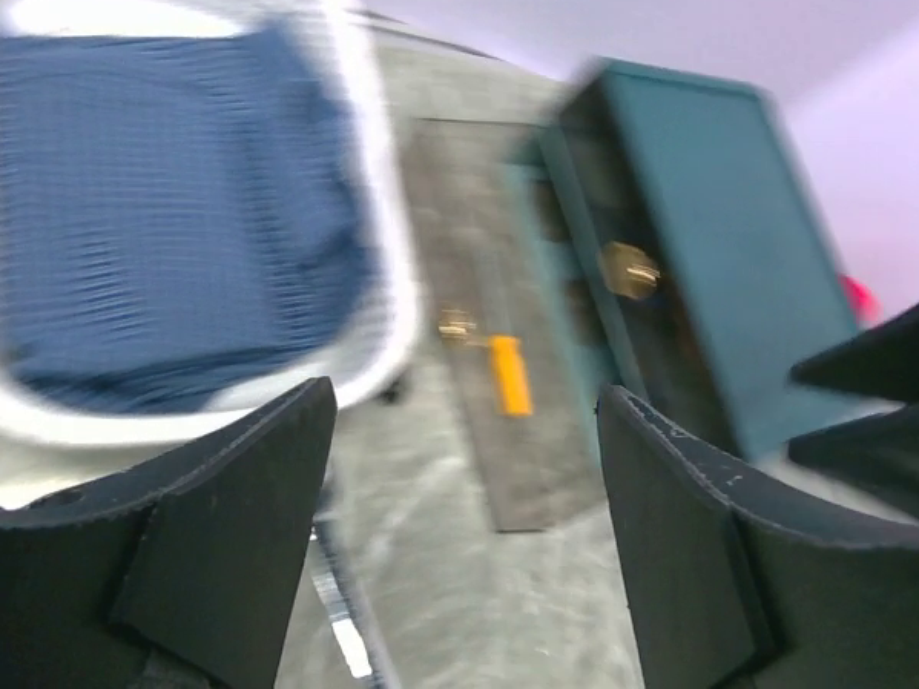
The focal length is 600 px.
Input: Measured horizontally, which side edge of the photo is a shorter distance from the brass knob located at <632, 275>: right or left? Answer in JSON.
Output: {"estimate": "right"}
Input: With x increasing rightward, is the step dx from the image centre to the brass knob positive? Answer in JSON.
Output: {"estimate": "yes"}
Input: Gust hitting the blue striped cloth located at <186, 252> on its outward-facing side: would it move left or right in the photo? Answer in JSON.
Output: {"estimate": "right"}
